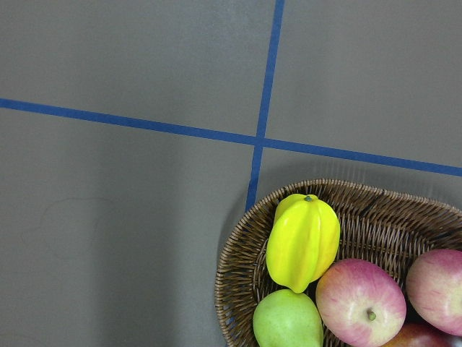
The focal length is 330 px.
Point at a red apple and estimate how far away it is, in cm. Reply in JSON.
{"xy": [359, 300], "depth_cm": 31.1}
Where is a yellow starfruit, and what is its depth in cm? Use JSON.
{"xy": [302, 247], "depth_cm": 31.2}
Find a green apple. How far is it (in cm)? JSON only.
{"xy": [286, 316], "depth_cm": 33.0}
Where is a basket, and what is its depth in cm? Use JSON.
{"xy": [388, 227], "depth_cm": 37.8}
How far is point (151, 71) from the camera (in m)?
0.376
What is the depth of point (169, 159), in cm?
37.9
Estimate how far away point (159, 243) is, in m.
0.380
